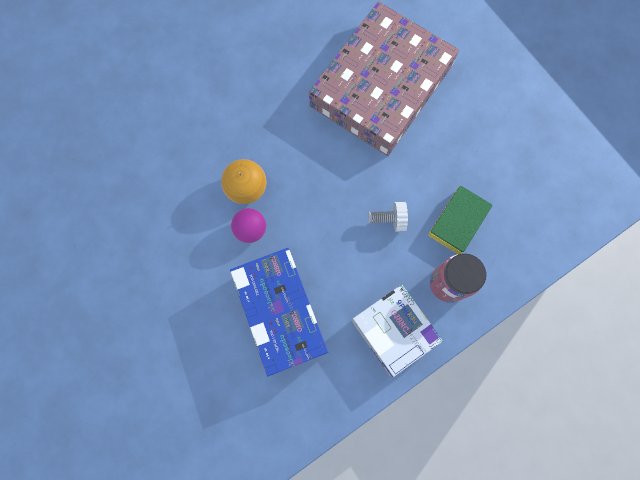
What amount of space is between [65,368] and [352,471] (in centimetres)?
84.3

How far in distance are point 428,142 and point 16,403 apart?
79.1 centimetres

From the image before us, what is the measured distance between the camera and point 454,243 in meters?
0.83

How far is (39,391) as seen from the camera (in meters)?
0.81

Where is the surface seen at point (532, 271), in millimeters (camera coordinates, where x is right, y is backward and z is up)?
(348, -844, -52)

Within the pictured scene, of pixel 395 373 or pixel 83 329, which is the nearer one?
pixel 395 373

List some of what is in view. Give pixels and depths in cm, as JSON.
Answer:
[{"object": "ball", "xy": [248, 225], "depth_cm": 80.6}, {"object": "box", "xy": [278, 312], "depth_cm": 76.7}]

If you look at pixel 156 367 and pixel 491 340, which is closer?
pixel 156 367

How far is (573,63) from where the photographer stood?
0.93 metres

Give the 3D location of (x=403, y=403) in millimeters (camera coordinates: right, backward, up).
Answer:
(227, -1403, -445)

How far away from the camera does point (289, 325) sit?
0.76 metres

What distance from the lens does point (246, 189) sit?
2.671 ft

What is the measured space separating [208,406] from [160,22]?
0.69 m

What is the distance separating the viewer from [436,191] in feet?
2.87

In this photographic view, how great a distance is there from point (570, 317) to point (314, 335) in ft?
3.27

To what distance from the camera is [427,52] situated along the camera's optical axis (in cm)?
87.2

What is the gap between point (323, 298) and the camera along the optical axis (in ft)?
2.75

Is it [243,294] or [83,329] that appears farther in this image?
[83,329]
